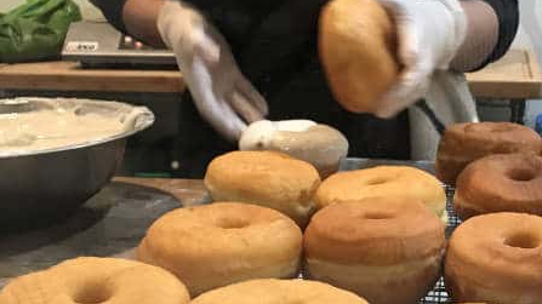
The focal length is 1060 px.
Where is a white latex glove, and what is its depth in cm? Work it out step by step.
Position in the image: (210, 70)
Opposite edges: (166, 0), (245, 127)
Apparent span = sqrt((245 - 166)^2 + (127 - 0)^2) = 150 px
Real span: about 18.1 cm
Depth = focal length * real span / apparent span = 1060 * 18.1 / 150 = 127.9 cm
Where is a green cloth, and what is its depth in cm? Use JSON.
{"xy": [12, 29], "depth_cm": 176.7}
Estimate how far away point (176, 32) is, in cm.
127.5
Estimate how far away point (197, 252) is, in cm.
99.5
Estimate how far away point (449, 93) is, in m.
1.36
